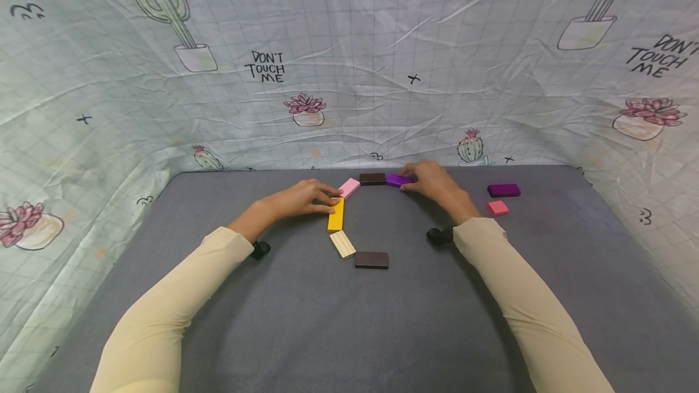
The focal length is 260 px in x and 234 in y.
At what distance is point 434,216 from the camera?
0.550 meters

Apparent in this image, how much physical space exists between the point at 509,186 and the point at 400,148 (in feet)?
0.842

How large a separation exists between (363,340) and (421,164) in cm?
36.4

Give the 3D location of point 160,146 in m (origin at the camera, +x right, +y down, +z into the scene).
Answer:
(-0.439, -0.131, 0.587)

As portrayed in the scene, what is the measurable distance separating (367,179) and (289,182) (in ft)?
0.630

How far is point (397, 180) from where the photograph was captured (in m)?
0.600

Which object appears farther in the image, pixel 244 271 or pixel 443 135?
pixel 443 135

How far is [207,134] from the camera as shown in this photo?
0.576 meters

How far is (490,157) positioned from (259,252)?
561 millimetres

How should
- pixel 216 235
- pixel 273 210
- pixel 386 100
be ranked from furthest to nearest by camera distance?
1. pixel 386 100
2. pixel 273 210
3. pixel 216 235

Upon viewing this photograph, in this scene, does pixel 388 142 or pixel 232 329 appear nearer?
pixel 232 329

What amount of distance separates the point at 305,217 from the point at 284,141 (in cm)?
20.8

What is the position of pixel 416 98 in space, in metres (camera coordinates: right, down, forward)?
(0.127, -0.217, 0.502)

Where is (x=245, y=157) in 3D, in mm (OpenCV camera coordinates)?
(-263, -111, 631)

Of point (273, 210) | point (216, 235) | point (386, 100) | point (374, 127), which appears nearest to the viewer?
point (216, 235)

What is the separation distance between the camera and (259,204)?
455 millimetres

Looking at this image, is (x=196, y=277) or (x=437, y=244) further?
(x=437, y=244)

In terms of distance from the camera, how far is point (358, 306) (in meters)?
0.432

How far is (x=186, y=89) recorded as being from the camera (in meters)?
0.491

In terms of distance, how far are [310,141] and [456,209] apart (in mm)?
364

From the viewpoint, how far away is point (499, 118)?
0.541m

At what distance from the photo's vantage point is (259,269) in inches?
19.15

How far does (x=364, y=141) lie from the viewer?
1.960 feet
